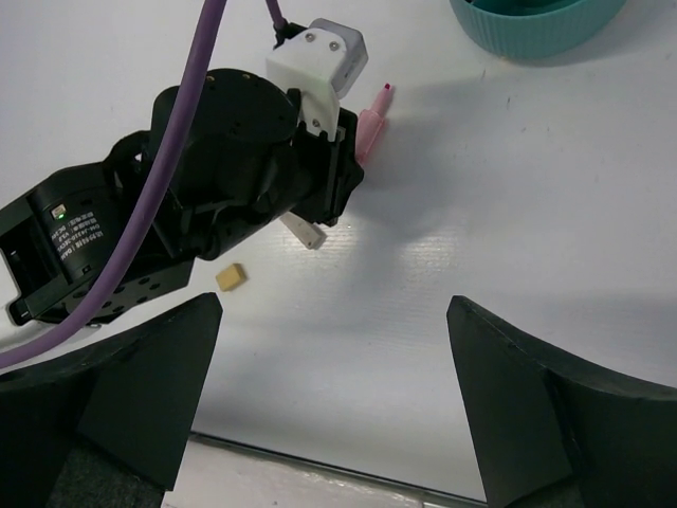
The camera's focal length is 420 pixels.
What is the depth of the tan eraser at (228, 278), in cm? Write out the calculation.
Real span ≈ 3.7 cm
Endpoints: (219, 285), (244, 269)
Apparent span = √((244 - 219)² + (285 - 269)²) = 30 px
Distance = focal length × real span / apparent span = 420 × 3.7 / 30 = 51.8 cm
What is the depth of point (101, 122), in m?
0.600
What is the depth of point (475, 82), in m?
0.388
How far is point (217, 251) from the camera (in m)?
0.261
